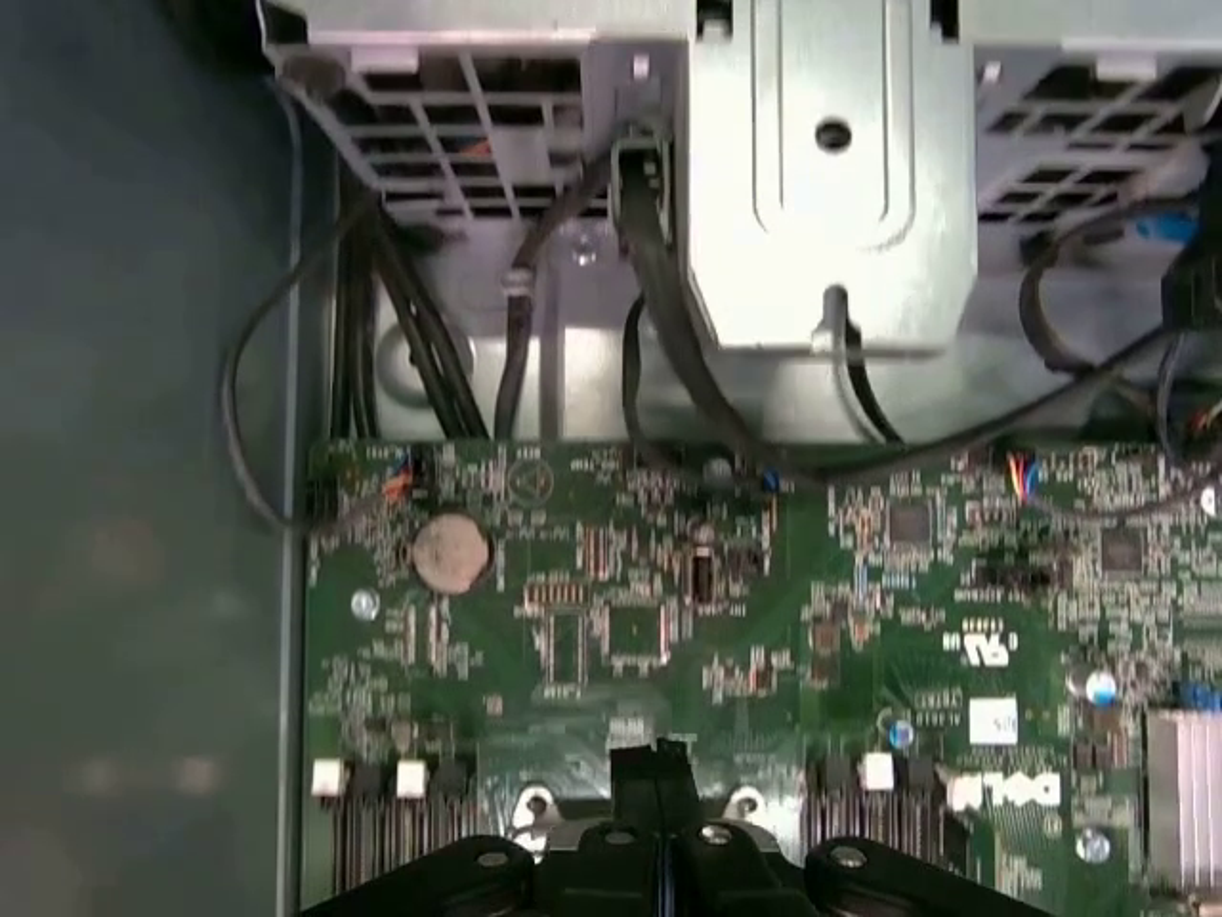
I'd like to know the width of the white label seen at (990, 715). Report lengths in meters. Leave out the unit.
0.013
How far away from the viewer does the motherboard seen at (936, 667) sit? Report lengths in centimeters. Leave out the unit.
20.2
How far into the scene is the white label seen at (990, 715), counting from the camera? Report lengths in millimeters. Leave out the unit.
202
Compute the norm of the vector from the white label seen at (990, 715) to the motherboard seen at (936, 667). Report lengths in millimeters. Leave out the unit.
19
